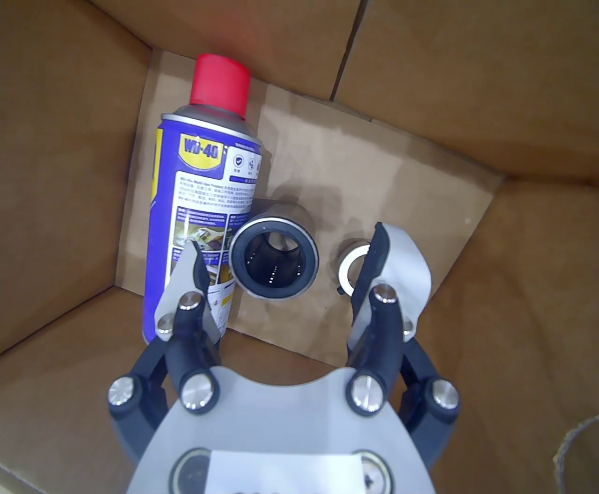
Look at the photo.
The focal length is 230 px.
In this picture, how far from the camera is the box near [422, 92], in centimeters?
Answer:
10.3
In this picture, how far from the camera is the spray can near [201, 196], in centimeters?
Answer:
12.1
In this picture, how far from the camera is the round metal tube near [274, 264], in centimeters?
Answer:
15.9
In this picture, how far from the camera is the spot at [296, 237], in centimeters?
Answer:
12.1
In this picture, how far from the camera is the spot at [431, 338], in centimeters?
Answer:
18.0
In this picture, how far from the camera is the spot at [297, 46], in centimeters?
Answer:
10.4
